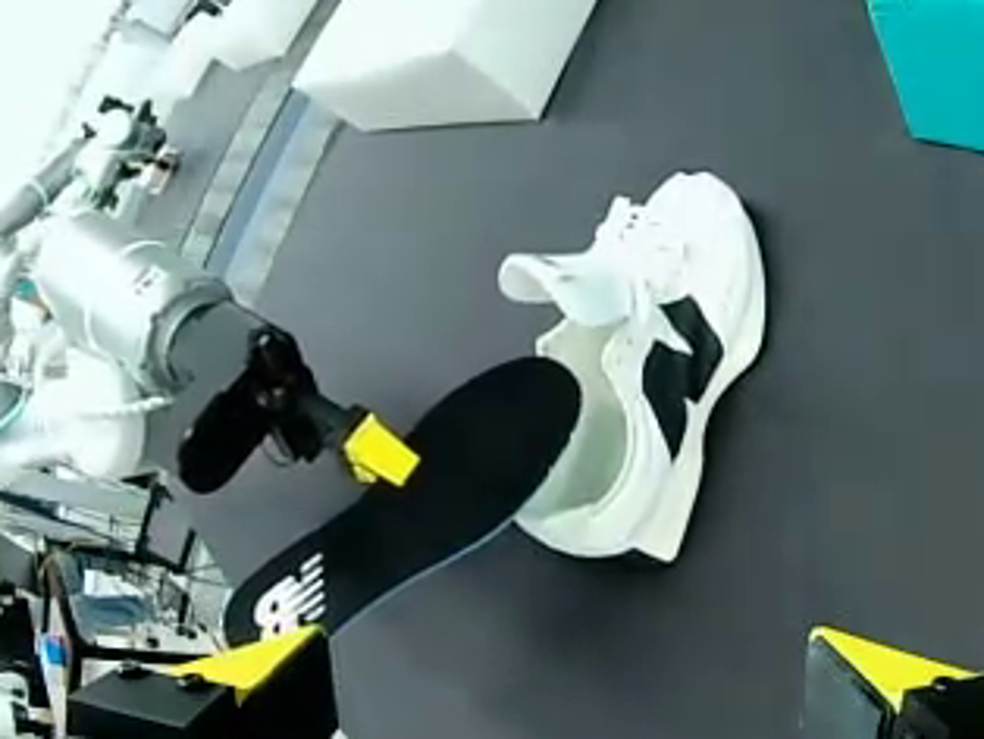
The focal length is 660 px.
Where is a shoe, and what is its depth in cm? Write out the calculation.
Pixel: (659, 302)
Edges: (625, 203), (653, 556)
Size in the image = √((653 − 625)² + (556 − 203)²) = 354 px
Physical size ≈ 24.6 cm
Distance from the camera = focal length × physical size ÷ size in the image = 660 × 24.6 ÷ 354 = 45.9 cm
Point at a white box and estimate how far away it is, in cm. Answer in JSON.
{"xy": [455, 29], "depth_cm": 55.2}
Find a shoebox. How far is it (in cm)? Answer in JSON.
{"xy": [951, 7], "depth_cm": 27.0}
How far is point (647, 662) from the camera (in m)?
0.438
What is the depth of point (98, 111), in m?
2.818
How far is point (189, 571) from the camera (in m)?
1.813
